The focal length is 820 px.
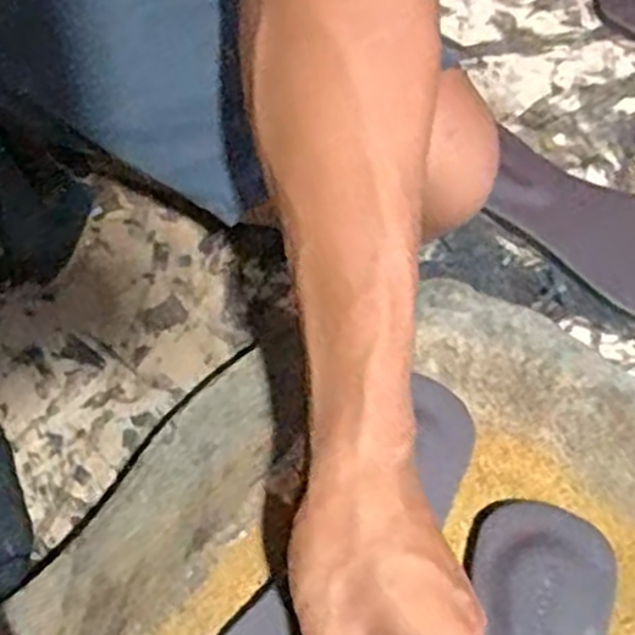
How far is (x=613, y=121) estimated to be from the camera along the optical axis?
63.4cm

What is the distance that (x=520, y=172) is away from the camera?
0.59 m

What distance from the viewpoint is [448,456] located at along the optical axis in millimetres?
428

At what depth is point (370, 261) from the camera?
32.6cm

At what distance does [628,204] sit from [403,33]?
33.2 centimetres

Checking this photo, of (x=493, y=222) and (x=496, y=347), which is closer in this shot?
(x=496, y=347)

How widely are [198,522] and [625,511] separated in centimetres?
21.8

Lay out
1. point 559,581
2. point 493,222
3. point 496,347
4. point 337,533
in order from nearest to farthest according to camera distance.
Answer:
point 337,533 < point 559,581 < point 496,347 < point 493,222

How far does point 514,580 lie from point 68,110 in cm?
33.3

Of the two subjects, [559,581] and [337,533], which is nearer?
[337,533]

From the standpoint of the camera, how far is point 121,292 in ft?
1.77

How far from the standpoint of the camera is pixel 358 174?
323mm

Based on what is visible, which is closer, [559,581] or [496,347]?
[559,581]

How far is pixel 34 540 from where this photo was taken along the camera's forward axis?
1.527 ft

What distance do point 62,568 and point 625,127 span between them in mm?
498

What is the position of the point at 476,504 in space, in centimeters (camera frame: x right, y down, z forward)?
(8.0, 9.6, 43.1)

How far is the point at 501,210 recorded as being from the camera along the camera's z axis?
58.3 centimetres

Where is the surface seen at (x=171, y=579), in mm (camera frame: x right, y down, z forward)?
(-71, 126, 391)

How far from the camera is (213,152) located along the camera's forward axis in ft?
1.45

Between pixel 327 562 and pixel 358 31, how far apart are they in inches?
8.04

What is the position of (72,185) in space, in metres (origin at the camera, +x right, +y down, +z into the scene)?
(-0.174, -0.093, 0.564)

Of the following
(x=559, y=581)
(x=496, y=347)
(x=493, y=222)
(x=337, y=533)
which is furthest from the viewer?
(x=493, y=222)

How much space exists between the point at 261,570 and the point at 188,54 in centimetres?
27.0
